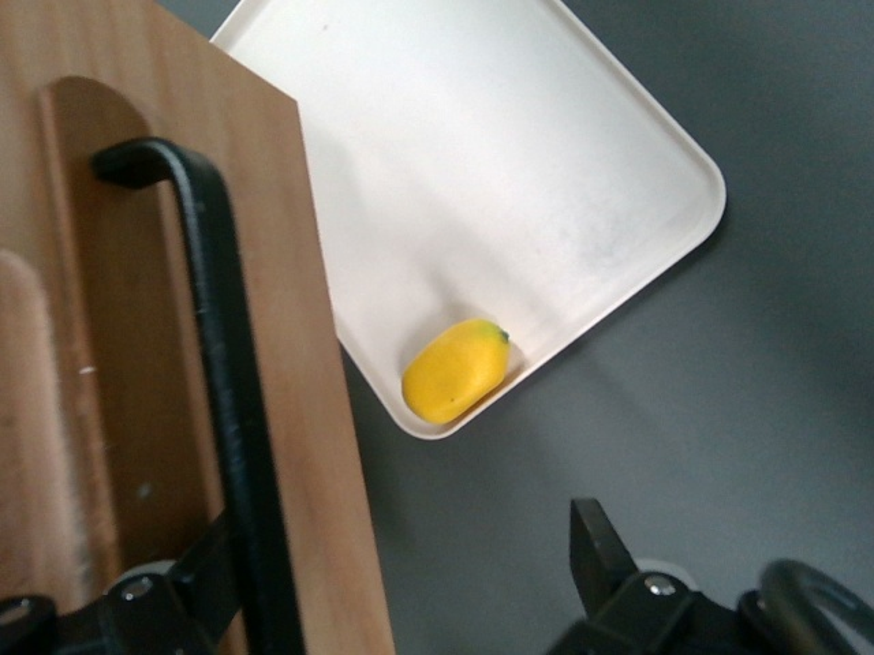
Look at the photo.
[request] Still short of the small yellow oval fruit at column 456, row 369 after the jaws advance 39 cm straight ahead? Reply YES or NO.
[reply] NO
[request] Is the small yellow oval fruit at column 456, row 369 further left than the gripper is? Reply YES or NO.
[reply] NO
